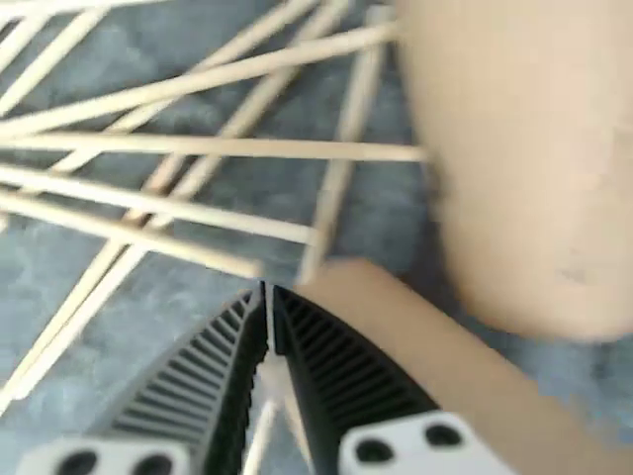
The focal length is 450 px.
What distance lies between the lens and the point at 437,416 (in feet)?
0.255

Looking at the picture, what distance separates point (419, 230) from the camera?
153 mm

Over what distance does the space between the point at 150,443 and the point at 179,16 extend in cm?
13.3

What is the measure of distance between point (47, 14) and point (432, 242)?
0.499 ft

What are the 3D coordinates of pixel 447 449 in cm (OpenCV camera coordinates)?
(2.1, 3.4, 7.2)

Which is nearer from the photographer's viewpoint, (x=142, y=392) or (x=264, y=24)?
(x=142, y=392)

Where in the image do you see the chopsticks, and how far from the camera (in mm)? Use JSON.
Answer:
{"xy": [197, 148], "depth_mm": 154}

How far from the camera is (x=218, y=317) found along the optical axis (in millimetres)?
112

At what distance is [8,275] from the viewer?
170mm

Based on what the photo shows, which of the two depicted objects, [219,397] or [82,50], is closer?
[219,397]

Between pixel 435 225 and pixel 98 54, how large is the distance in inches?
5.06

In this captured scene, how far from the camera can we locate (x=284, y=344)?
118 millimetres

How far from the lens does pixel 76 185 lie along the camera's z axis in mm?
159

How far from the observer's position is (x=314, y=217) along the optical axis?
15.6cm

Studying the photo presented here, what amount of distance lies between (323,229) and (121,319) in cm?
8.4

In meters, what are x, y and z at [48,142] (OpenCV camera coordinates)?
(-0.094, -0.035, 0.158)

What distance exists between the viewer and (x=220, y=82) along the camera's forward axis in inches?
5.90
